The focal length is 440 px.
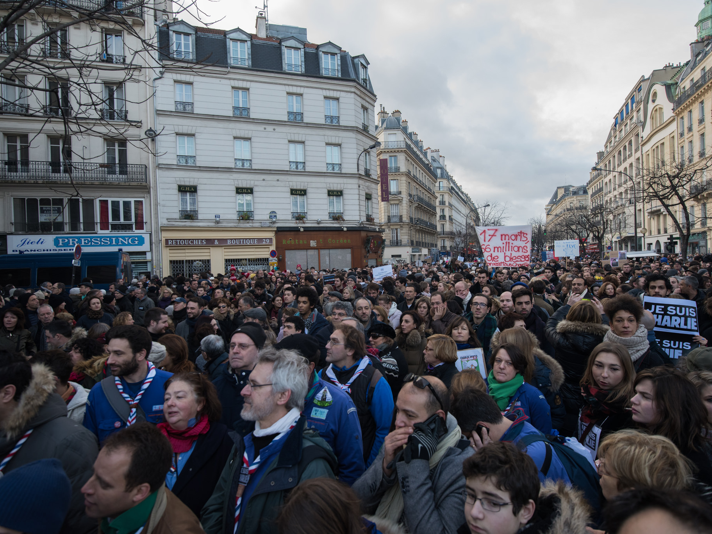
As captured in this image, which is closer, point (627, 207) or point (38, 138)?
point (38, 138)

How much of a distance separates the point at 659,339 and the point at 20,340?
354 inches

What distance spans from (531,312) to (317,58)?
31.5 m

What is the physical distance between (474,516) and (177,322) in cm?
692

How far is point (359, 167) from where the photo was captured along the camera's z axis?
112 ft

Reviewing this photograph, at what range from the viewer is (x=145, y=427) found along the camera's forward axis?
229 cm

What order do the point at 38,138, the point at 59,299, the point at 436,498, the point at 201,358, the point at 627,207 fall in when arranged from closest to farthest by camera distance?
the point at 436,498 < the point at 201,358 < the point at 59,299 < the point at 38,138 < the point at 627,207

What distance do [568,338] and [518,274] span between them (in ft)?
33.2

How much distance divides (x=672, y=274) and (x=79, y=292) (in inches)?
645

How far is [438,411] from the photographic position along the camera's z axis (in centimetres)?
234

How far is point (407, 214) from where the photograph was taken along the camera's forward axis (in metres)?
55.2

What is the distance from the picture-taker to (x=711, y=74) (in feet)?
113

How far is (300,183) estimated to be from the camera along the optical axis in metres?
32.1

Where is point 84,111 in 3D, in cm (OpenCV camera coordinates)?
(-320, -184, 516)

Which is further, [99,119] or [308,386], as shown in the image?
[99,119]

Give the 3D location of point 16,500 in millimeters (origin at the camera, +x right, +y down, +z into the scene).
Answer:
(-1299, 892, 1678)

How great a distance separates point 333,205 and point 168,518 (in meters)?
31.7

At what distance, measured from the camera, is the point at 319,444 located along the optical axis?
2.51m

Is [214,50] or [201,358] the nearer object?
[201,358]

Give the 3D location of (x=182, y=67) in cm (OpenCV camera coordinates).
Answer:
(-207, -238, 522)

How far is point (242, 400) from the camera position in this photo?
3.92 meters

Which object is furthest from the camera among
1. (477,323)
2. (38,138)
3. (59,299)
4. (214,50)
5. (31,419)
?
(214,50)

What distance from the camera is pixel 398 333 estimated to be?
5645 mm
